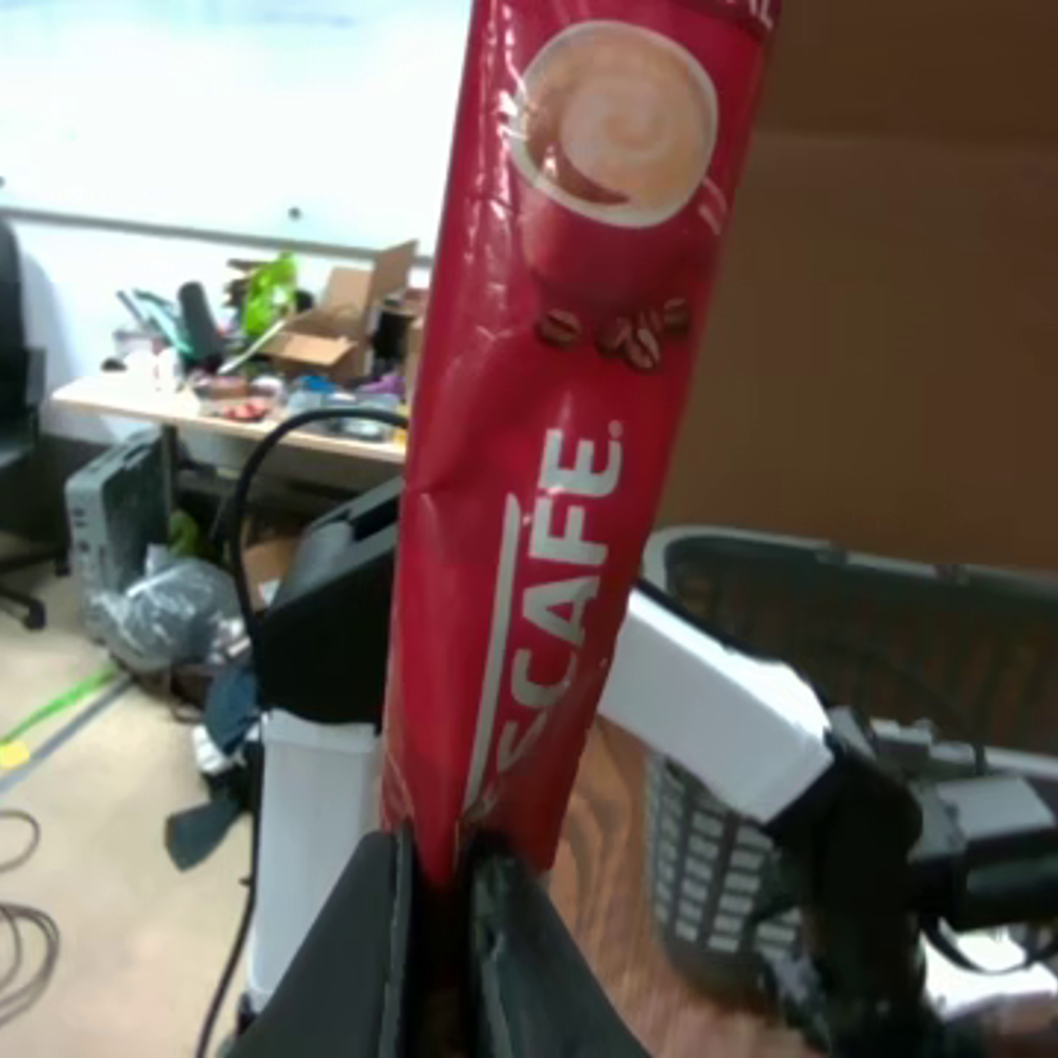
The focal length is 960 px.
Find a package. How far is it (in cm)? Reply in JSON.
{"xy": [612, 83], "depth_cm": 7.9}
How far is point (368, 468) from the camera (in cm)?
220.4
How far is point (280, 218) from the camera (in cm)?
235.4
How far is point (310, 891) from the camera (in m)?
0.44
